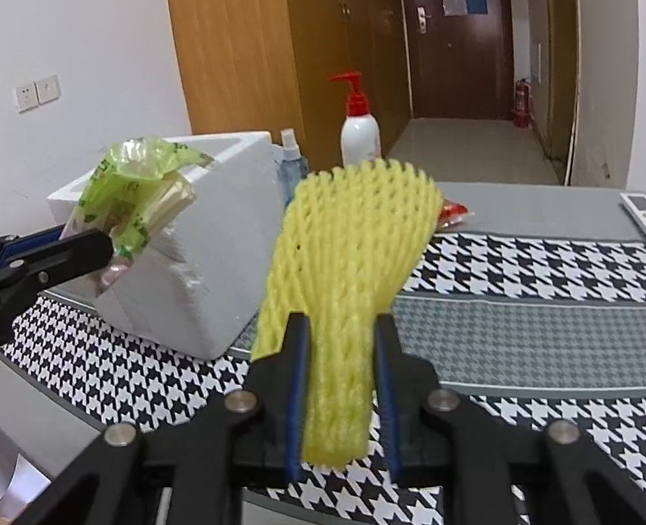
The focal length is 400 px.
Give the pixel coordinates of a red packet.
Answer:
(454, 212)

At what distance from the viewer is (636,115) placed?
966mm

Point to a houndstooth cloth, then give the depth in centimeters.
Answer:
(536, 300), 35.5 centimeters

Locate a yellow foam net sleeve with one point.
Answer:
(353,248)

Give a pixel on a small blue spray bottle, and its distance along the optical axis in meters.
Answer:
[292,169], 0.537 meters

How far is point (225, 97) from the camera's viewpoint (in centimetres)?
161.2

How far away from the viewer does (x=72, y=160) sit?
1.18m

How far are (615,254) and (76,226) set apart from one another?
51.4 cm

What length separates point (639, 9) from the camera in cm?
76.7

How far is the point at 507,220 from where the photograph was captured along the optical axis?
1.600 feet

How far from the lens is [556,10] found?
6.291 feet

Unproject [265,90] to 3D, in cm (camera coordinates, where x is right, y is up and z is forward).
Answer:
(-24.2, 70.2, 153.3)

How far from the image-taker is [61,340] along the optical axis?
0.40 m

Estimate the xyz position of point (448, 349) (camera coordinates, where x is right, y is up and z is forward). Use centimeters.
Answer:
(10.7, -7.7, 32.9)

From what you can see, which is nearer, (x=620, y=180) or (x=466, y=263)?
(x=466, y=263)

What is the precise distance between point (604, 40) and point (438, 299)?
1.58 meters

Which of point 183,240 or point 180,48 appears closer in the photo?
point 183,240

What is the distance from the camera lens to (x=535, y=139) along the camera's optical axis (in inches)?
115.54

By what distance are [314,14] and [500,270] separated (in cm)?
158.8

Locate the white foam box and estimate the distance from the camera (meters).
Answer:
[203,261], 0.318 meters

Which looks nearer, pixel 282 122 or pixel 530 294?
pixel 530 294

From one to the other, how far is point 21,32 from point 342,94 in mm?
1557
